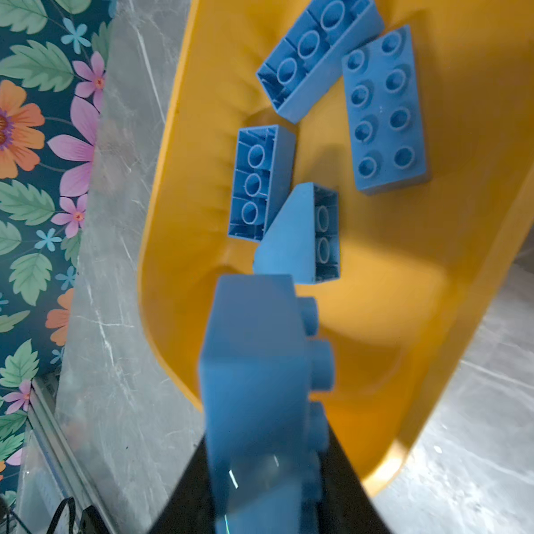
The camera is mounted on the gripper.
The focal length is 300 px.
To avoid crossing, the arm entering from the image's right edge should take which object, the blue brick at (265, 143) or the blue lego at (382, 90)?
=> the blue lego
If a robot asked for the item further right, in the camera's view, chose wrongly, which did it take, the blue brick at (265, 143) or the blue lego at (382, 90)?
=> the blue brick
